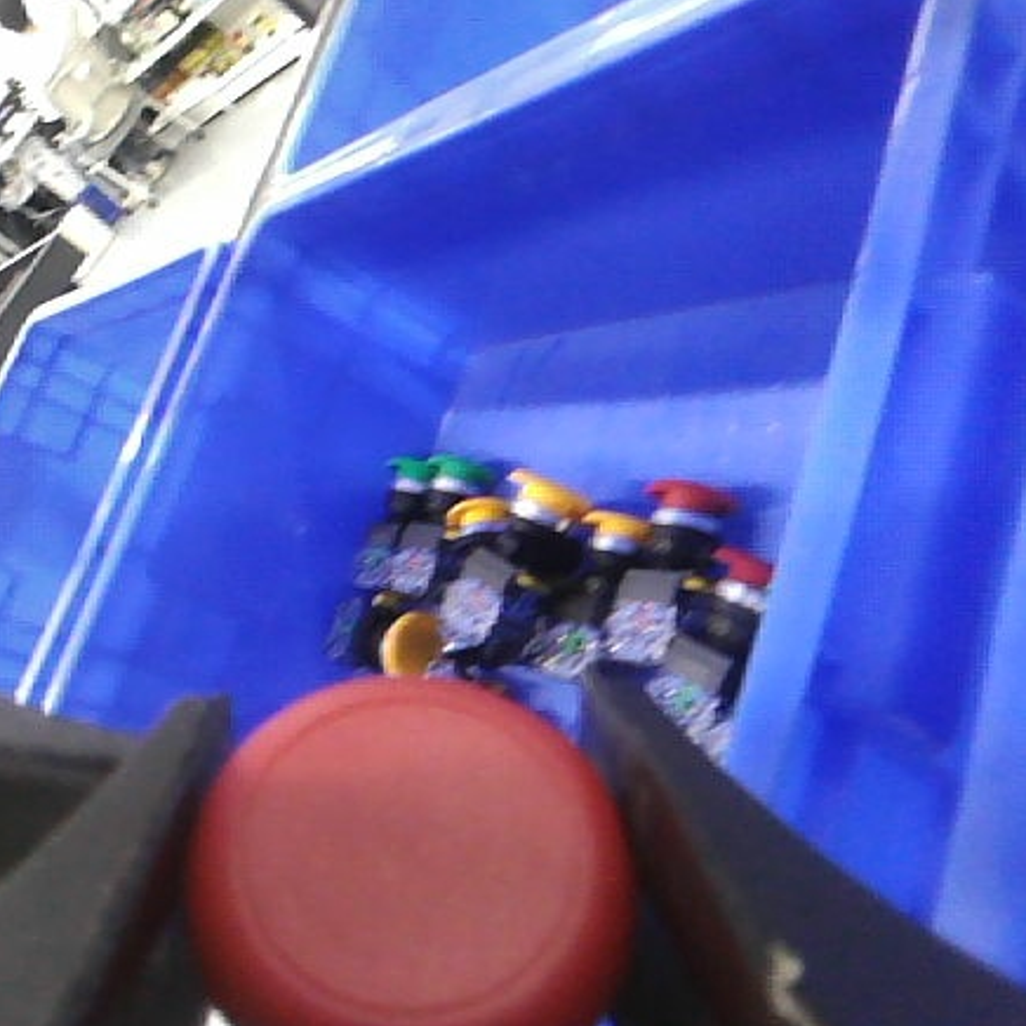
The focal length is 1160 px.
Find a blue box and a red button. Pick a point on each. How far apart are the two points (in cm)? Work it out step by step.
Blue box: pixel (342, 344), depth: about 66.2 cm
Red button: pixel (412, 867), depth: about 9.4 cm
Gap in the image plane: about 10.1 cm
Depth gap = 66.2 - 9.4 = 56.8 cm
Total distance = sqrt(gap in the image plane^2 + depth gap^2) = sqrt(10.1^2 + 56.8^2) = 57.7 cm
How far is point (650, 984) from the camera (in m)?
0.09
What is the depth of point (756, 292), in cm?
52.4
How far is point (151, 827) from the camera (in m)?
0.09
